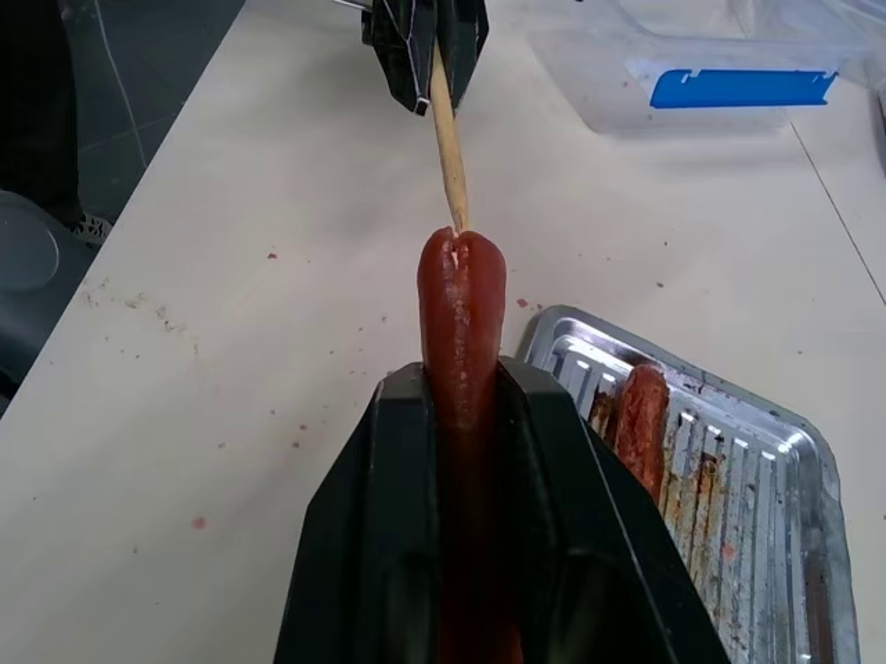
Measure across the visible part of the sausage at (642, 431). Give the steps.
Real size ≈ 1.6 cm
Edge pixels: (617, 430), (662, 433)
Apparent size = √((662 - 617)² + (433 - 430)²) = 45 px
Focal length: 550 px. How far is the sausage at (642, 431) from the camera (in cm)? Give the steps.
Distance = focal length × real size / apparent size = 550 × 1.6 / 45 = 19.6 cm
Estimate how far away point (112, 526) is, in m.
0.162
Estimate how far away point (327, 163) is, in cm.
26.6
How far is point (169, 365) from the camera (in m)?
0.194
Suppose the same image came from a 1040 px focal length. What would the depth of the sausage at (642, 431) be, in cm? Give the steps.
Distance = focal length × real size / apparent size = 1040 × 1.6 / 45 = 37.0 cm
